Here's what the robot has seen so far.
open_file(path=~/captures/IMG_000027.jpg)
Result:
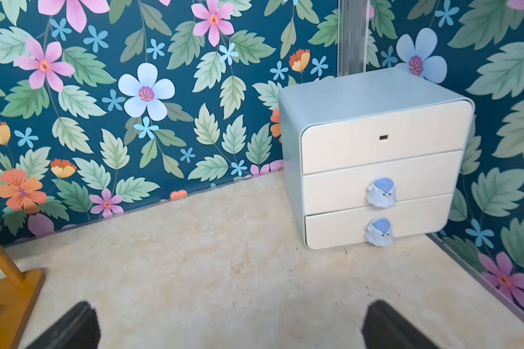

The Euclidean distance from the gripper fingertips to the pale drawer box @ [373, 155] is 247 millimetres.
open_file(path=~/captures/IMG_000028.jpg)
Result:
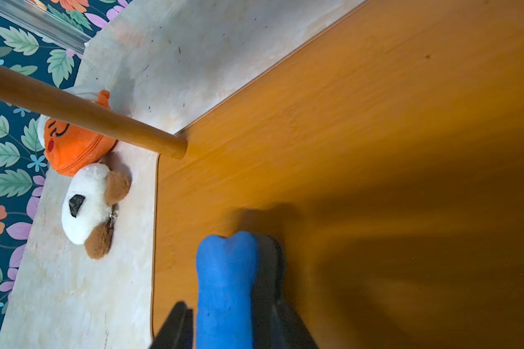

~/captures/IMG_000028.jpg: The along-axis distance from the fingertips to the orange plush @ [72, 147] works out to 196 millimetres.
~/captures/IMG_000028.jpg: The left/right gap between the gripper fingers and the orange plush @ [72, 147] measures 156 millimetres to the left.
